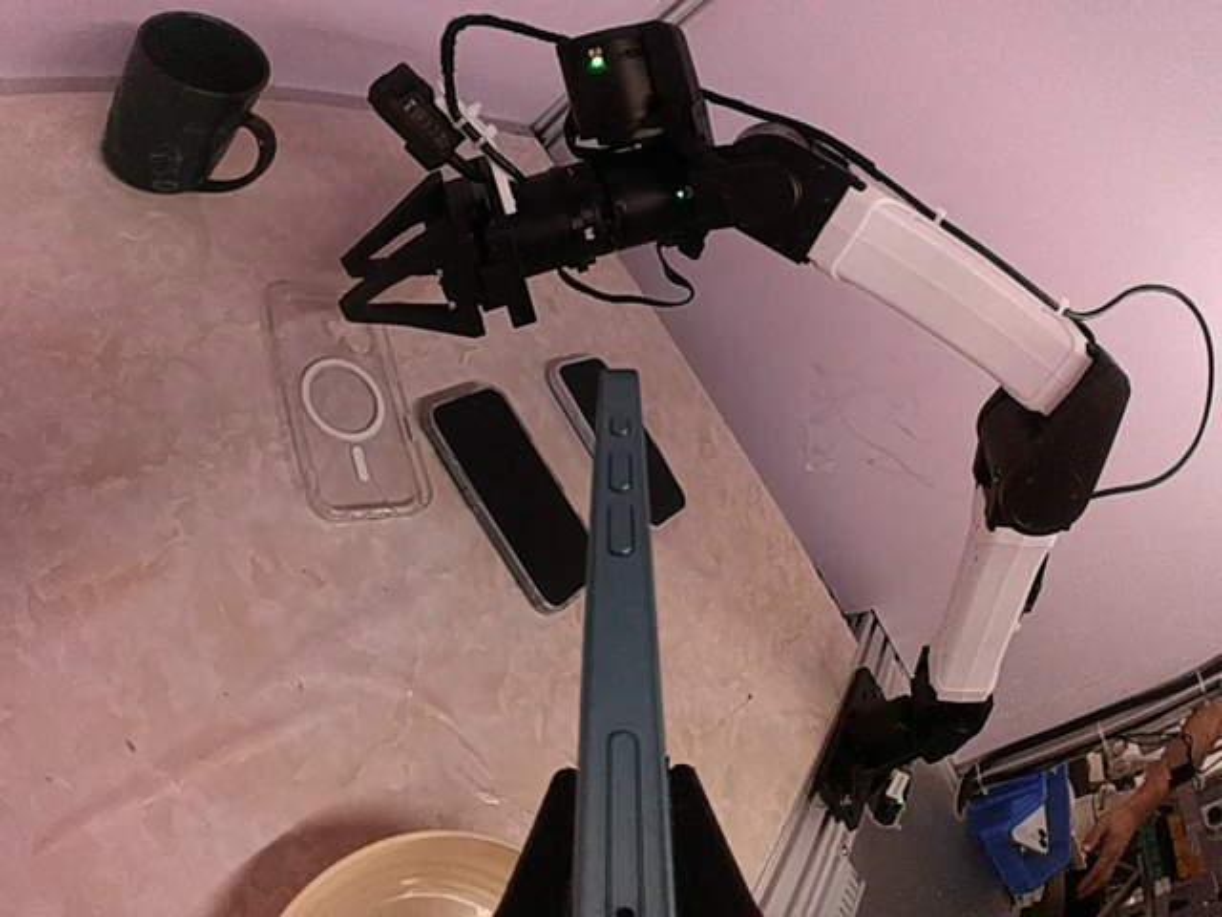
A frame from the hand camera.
Question: Need the farther of the yellow plate and the phone located at x=493, y=463 from the camera.
Answer: the phone

Question: Length of the phone located at x=493, y=463?
Answer: 15.8 cm

